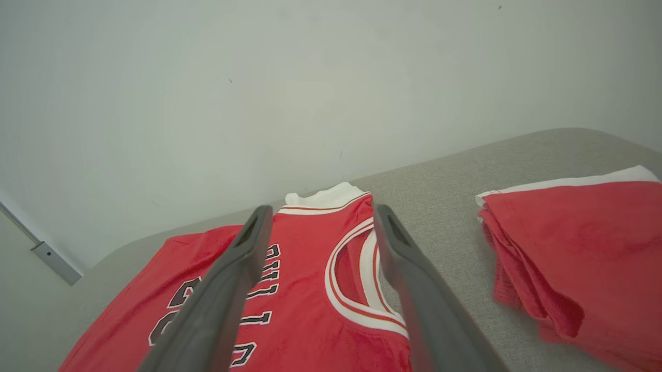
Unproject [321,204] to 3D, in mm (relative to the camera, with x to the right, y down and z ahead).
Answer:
(-14, 31, 394)

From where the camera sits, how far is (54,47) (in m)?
0.541

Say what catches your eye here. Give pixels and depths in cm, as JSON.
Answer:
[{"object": "neckline", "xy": [320, 200], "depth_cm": 41.5}]

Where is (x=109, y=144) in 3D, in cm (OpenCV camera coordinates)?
(-58.2, -10.6, 65.1)

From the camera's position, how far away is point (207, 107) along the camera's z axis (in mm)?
589

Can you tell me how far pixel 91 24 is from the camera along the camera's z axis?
0.516 metres

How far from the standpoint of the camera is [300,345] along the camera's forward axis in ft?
0.696

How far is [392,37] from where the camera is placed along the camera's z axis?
49.8 cm

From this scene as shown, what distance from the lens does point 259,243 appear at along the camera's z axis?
0.088 metres

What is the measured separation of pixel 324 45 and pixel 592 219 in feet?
1.628

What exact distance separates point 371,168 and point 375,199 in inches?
10.49

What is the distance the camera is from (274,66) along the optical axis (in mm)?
536

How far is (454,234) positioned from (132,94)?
2.387 feet

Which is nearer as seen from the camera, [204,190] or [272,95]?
[272,95]

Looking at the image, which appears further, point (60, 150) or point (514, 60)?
point (60, 150)

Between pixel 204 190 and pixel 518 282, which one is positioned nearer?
pixel 518 282

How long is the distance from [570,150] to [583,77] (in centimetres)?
30.4

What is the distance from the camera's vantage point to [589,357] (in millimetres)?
154
